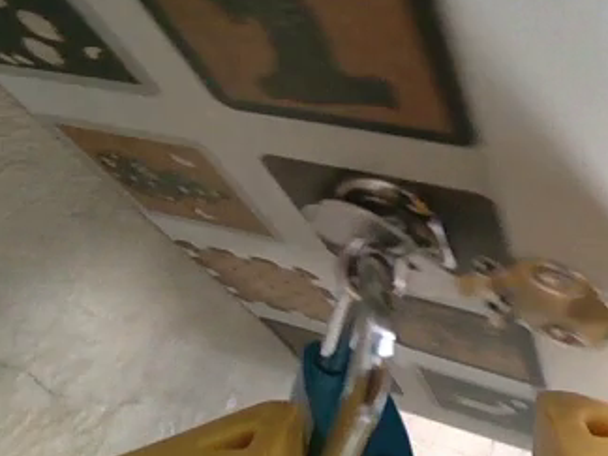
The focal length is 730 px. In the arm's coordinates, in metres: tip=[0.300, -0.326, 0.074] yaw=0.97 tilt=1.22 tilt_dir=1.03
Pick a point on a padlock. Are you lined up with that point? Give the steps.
Padlock: at (361, 449)
Spot straight below the gripper: (390, 422)
Offset right in the image: about -0.008 m
Offset up in the image: about 0.003 m
Image right, in the arm's axes = (cos(yaw), sin(yaw)) = (cos(0.97), sin(0.97)) = (0.565, 0.825)
Image up, in the arm's axes = (-sin(yaw), cos(yaw)) = (-0.825, 0.565)
Move = offset right * image right + offset up * image up = -0.008 * (0.565, 0.825) + 0.003 * (-0.825, 0.565) = (-0.007, -0.005) m
New position = tip + move = (0.300, -0.326) + (-0.007, -0.005) = (0.293, -0.331) m
Distance to move = sqrt((-0.007)^2 + (-0.005)^2) = 0.009 m
Lined up (within 0.02 m)? 0.009 < 0.02, so yes
